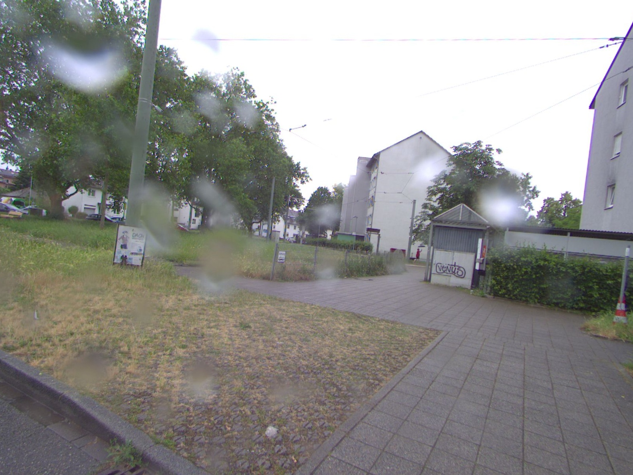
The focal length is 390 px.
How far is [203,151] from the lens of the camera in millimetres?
39609

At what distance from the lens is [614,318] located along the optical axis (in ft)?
30.0

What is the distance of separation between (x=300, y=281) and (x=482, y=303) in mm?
5412

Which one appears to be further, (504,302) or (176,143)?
(176,143)

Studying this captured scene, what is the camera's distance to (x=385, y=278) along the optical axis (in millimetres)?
17163

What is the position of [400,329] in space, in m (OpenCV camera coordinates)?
(1.48, 1.57, 6.93)

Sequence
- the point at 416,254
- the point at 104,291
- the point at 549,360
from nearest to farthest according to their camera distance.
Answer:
the point at 549,360 → the point at 104,291 → the point at 416,254

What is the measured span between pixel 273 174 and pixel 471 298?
32.5m

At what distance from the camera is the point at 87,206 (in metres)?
73.3

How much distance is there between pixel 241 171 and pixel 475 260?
1129 inches

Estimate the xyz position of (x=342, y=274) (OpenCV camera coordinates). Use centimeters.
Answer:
(102, 143, 1573)

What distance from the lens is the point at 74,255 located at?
8.80 meters

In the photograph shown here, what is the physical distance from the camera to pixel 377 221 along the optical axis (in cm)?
5522

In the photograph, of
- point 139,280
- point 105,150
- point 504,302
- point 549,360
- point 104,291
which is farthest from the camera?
point 105,150

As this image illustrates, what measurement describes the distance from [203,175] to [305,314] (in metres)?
38.0

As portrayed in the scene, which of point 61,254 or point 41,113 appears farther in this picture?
point 41,113

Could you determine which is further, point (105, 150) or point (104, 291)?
point (105, 150)

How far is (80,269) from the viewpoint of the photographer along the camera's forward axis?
786cm

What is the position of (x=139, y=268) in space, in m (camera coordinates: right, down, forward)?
(-4.17, 0.71, 9.04)

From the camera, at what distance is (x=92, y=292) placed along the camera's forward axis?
22.2ft

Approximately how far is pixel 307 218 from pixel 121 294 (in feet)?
221

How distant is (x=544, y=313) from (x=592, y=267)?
2288 mm

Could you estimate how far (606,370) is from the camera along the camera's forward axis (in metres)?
5.73
